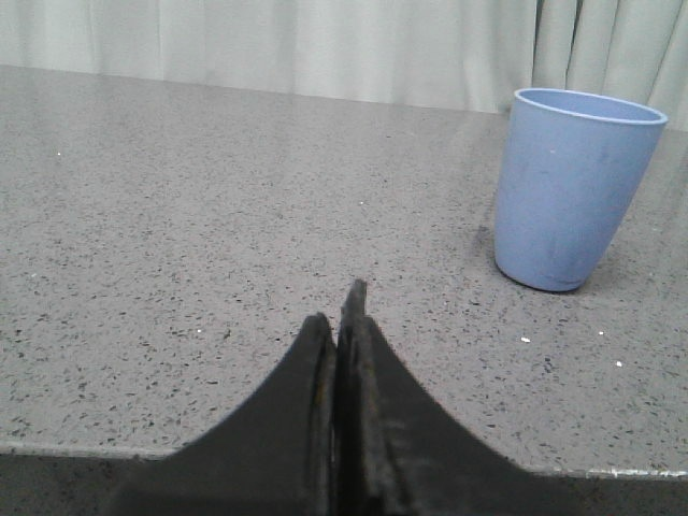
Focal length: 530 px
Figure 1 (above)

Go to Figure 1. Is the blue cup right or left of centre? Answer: right
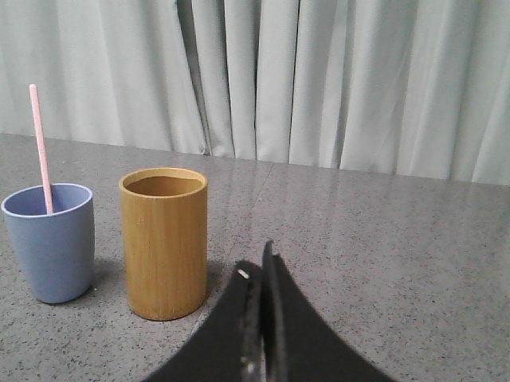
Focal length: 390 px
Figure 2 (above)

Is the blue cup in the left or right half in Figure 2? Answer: left
